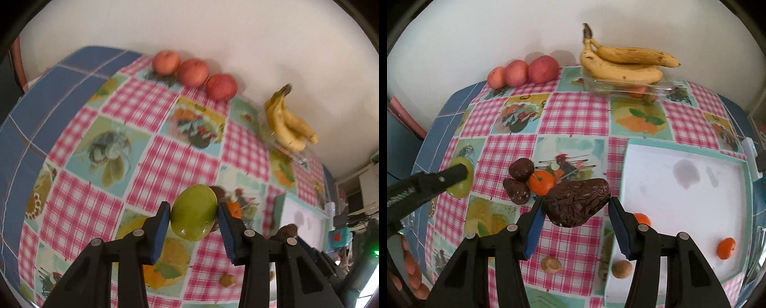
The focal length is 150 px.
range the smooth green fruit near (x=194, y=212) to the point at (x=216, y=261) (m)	0.151
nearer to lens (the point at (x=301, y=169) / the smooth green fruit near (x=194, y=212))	smooth green fruit near (x=194, y=212)
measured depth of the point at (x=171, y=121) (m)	0.258
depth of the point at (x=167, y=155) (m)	0.233
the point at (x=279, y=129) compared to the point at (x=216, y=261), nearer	point at (x=216, y=261)
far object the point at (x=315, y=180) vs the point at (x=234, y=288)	point at (x=315, y=180)
